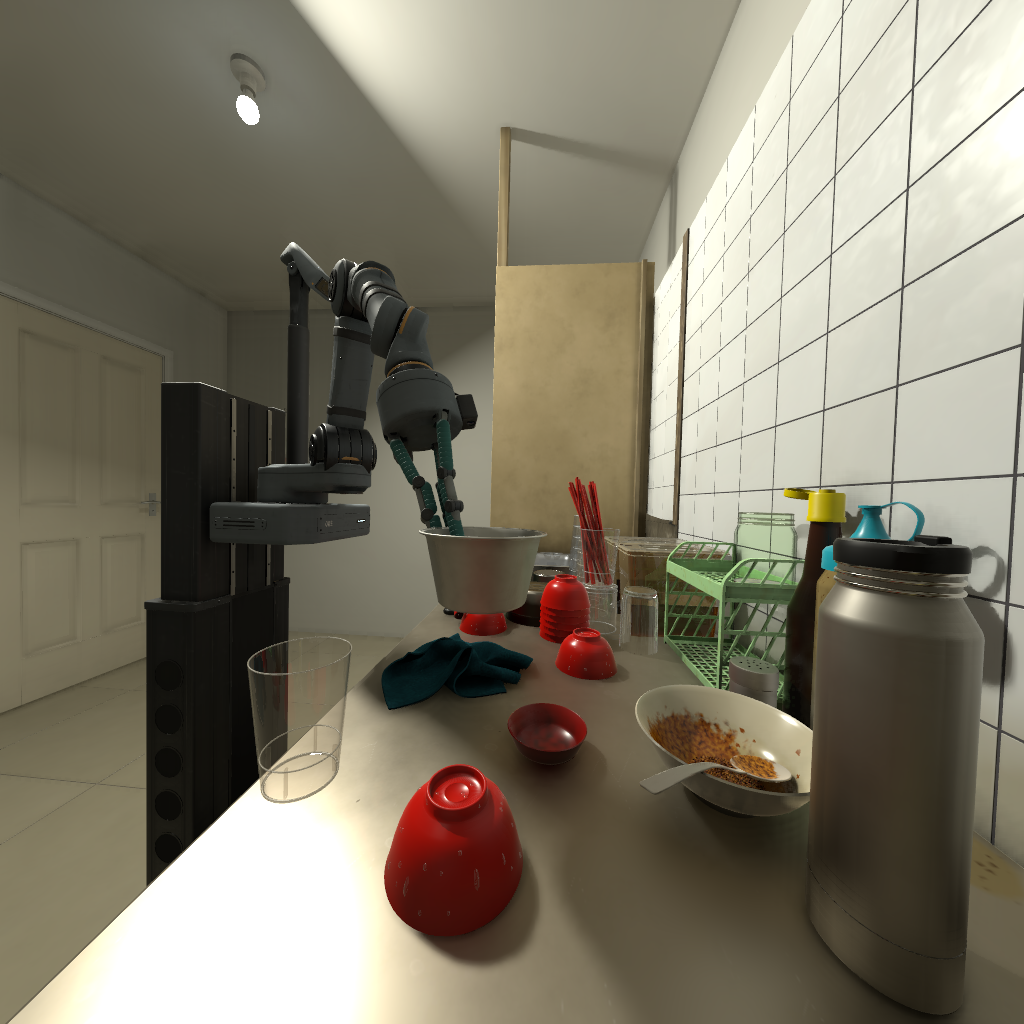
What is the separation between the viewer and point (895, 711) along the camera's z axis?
20.7 cm

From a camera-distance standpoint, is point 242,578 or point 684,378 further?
point 684,378

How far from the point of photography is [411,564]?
2851mm

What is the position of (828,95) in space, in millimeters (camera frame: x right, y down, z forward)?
(454, -597, 526)

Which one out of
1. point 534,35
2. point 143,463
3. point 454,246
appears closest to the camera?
point 534,35

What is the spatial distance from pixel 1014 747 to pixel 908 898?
0.707ft

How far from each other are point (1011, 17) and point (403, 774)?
0.88m

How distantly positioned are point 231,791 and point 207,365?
3.12 m

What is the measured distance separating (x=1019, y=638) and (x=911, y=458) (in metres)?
0.19

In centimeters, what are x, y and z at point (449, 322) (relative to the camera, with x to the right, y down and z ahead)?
(-47.4, -143.7, 278.0)

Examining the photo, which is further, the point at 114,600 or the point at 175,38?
the point at 114,600

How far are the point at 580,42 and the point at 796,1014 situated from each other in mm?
2021

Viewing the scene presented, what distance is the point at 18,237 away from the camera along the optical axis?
1.77 m

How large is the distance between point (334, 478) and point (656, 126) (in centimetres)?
184.0

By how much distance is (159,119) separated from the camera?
144.3 centimetres

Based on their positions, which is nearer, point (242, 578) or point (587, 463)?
point (242, 578)

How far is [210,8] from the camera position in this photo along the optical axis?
1.11m

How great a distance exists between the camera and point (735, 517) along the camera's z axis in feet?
2.45

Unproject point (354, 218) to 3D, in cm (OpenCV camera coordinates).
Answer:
(-82.8, -154.3, 192.7)

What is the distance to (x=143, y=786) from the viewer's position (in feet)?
4.43

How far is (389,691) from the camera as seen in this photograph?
521 millimetres

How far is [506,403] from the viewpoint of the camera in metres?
1.44

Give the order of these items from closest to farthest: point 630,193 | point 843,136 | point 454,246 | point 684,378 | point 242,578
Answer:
point 843,136 → point 242,578 → point 684,378 → point 630,193 → point 454,246
